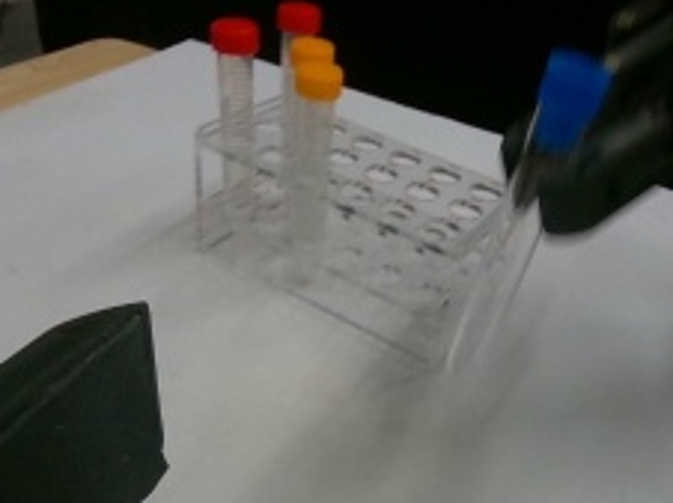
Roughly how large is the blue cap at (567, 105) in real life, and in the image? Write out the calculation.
Actual size: about 2.5 cm
Edge pixels: (553, 150), (585, 54)
Size in the image = sqrt((585 - 553)^2 + (150 - 54)^2) = 101 px
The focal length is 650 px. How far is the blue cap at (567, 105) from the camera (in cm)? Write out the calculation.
Distance from the camera = focal length * actual size / size in the image = 650 * 2.5 / 101 = 16.1 cm
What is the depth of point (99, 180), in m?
0.408
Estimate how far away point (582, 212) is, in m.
0.180
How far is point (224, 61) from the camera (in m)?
0.298
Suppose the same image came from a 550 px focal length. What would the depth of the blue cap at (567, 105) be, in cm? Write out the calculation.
Distance from the camera = focal length * actual size / size in the image = 550 * 2.5 / 101 = 13.6 cm
